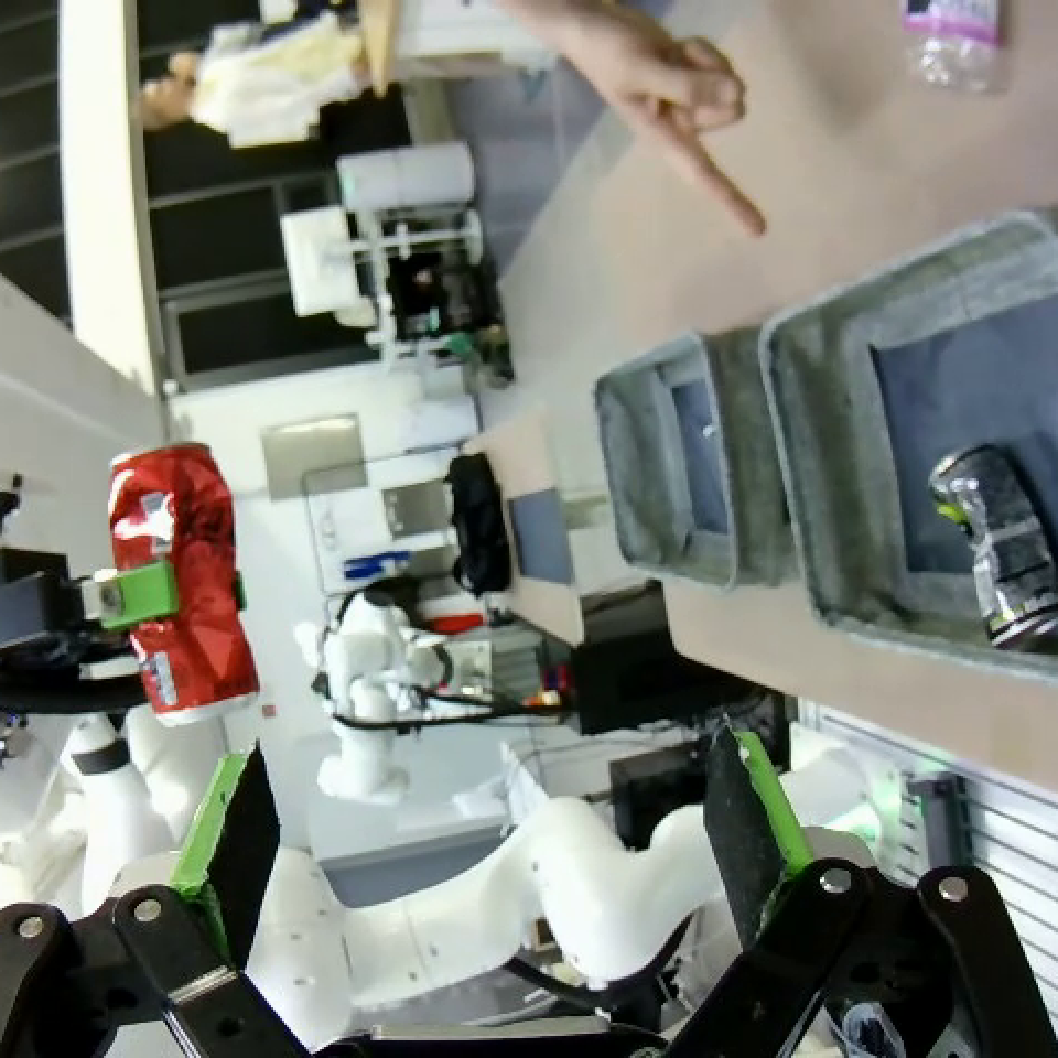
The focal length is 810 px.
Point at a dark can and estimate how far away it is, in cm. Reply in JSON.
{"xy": [977, 486], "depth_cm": 37.7}
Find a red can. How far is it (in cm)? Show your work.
Position in the image: (173, 505)
Endpoints: (161, 447), (200, 718)
Size in pixels = sqrt((200 - 161)**2 + (718 - 447)**2) = 274 px
True size ~ 12.5 cm
Depth = focal length * true size / size in pixels = 810 * 12.5 / 274 = 37.0 cm
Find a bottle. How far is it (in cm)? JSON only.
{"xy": [957, 34], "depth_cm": 29.0}
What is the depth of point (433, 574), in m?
5.553
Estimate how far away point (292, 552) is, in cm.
554.4
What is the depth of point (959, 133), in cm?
35.7
